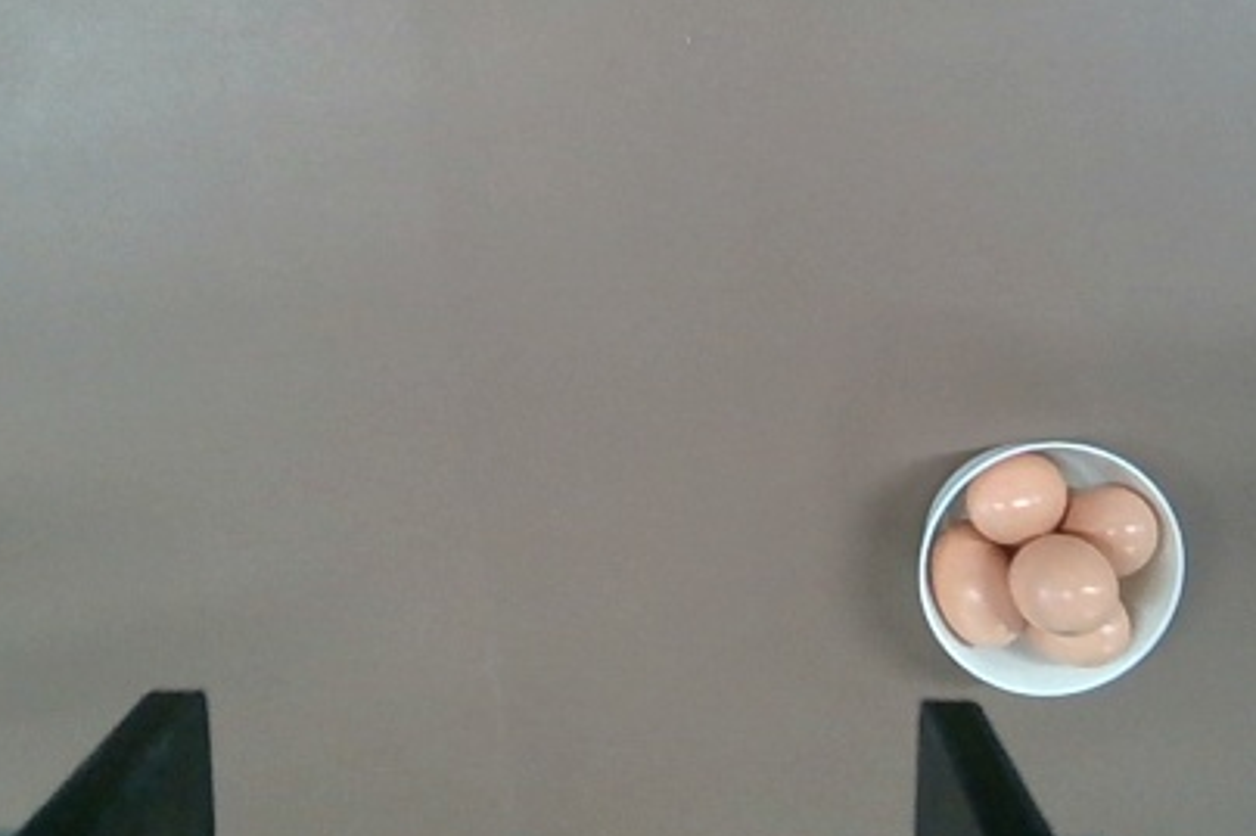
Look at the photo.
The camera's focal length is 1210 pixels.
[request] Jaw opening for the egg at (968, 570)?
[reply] 3.4 centimeters.
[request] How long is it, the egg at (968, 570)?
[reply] 5.3 centimeters.
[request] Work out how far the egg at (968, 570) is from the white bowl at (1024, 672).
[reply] 5.4 centimeters.
